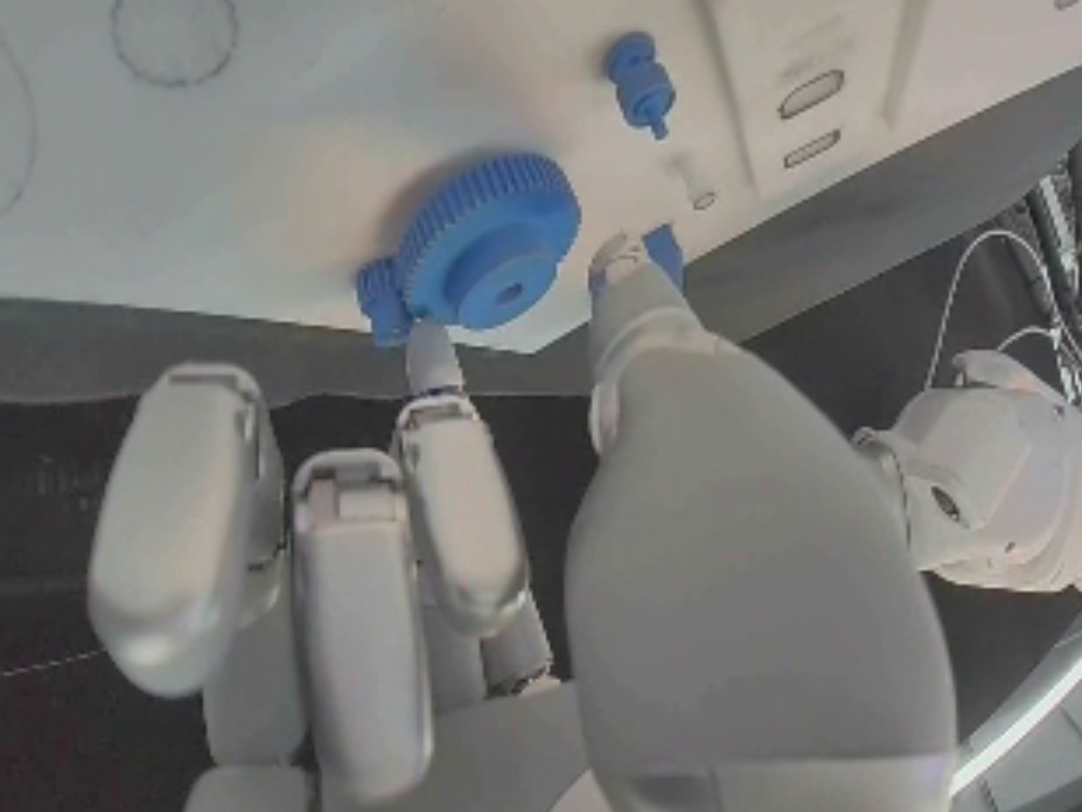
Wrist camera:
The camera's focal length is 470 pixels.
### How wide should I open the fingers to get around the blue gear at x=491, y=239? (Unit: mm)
Around 58 millimetres.

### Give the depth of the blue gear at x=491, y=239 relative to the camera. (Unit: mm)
Around 134 millimetres.

